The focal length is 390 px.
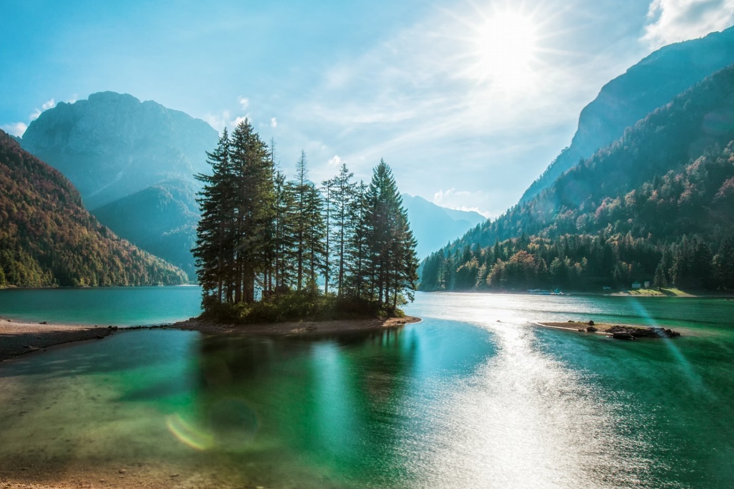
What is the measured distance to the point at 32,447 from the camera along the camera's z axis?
1428 cm

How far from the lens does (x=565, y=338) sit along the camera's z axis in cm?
4416

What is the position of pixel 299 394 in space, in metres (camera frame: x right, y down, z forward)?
(-3.76, 8.22, 21.79)

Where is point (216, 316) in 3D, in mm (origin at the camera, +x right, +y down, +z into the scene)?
(-18470, 8755, 48231)

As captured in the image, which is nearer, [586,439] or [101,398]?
[586,439]

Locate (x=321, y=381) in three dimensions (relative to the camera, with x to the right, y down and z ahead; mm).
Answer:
(-2823, 8479, 24492)

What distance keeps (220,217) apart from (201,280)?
8974 millimetres

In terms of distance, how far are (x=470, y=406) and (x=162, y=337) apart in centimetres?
3333

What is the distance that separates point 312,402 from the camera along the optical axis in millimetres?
20510

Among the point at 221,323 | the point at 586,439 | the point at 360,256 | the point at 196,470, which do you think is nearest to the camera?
the point at 196,470

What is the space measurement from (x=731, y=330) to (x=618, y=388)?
38698 mm

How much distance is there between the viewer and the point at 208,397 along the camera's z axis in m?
20.7

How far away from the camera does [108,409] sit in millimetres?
18646

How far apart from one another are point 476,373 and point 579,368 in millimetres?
8077

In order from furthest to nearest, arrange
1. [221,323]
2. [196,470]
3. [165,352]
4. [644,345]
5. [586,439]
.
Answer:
[221,323]
[644,345]
[165,352]
[586,439]
[196,470]

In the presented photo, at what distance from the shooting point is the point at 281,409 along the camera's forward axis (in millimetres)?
19235

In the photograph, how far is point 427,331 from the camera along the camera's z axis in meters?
50.8

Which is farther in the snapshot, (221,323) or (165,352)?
(221,323)

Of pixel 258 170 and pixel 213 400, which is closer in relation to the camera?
pixel 213 400

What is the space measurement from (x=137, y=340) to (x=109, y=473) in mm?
30624

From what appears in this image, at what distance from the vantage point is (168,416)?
58.7 feet

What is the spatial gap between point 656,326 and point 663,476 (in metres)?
48.1

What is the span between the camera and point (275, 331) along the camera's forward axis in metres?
45.2
